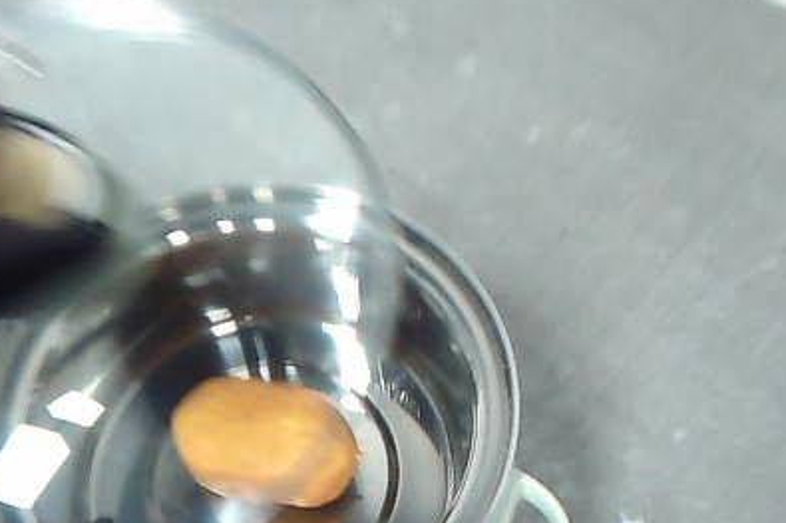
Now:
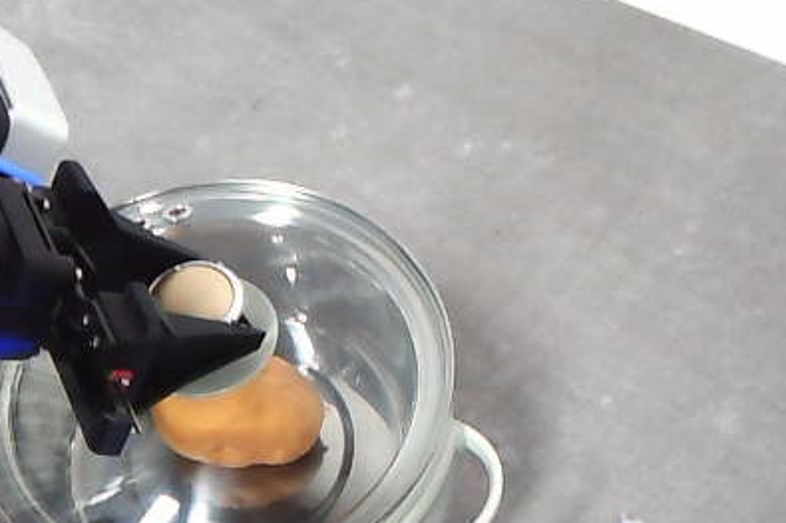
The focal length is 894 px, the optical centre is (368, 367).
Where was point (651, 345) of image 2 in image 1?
[733, 372]
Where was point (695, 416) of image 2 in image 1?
[780, 458]
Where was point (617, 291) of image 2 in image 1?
[697, 307]
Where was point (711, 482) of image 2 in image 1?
out of view
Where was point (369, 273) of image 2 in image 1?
[425, 292]
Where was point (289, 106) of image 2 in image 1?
[340, 78]
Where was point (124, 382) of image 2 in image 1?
moved
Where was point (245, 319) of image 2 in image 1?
moved
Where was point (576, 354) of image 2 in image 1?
[647, 379]
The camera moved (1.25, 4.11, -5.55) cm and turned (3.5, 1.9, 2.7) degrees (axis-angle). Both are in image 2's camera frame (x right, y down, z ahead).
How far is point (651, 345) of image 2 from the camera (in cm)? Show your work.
In image 1: (733, 372)
Lens distortion: small
Corrected for the turn = (733, 372) rotated by (-3.5, -1.9, -2.7) degrees = (701, 410)
Shift in y = 410 - 345 = 65 px
Pixels from centre = 410 - 367 = 43 px
Depth = (focal length * move down - pixels from centre * move ahead) / shift = (894 * 4.11 - 43 * (-5.55)) / 65 = (3674.34 - (-238.65)) / 65 = 3912.99 / 65 = 60.2 cm
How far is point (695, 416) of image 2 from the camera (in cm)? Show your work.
In image 1: (780, 458)
Lens distortion: small
Corrected for the turn = (780, 458) rotated by (-3.5, -1.9, -2.7) degrees = (753, 493)
Shift in y = 493 - 416 = 77 px
Pixels from centre = 493 - 367 = 126 px
Depth = (focal length * move down - pixels from centre * move ahead) / shift = (894 * 4.11 - 126 * (-5.55)) / 77 = (3674.34 - (-699.3)) / 77 = 4373.64 / 77 = 56.8 cm
